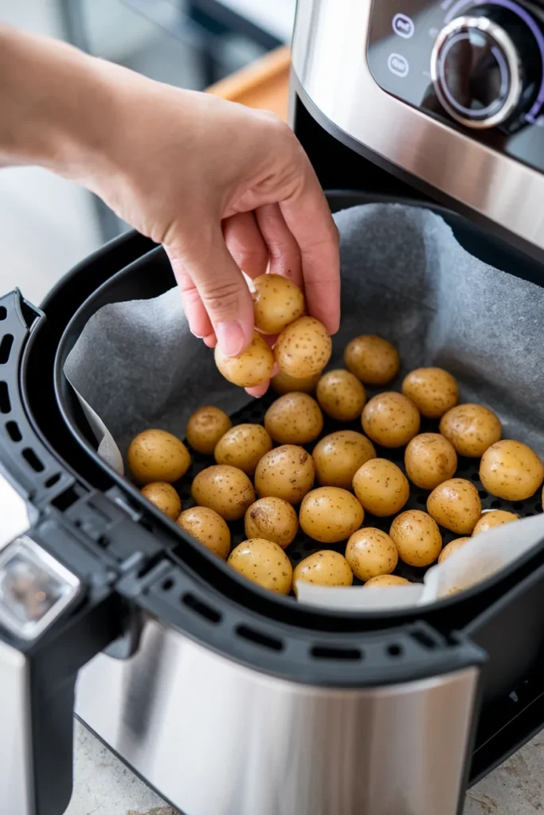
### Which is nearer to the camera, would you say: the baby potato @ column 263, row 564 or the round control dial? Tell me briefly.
the round control dial

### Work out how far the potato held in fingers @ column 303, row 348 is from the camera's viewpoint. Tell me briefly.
Somewhere near 27.8 in.

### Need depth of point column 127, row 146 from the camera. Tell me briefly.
Point column 127, row 146 sits about 23.4 in away.

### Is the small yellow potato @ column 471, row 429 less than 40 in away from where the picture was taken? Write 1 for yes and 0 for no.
1

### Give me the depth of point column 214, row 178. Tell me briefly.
Roughly 24.6 in from the viewpoint.

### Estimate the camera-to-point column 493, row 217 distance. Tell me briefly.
About 23.2 in from the camera.

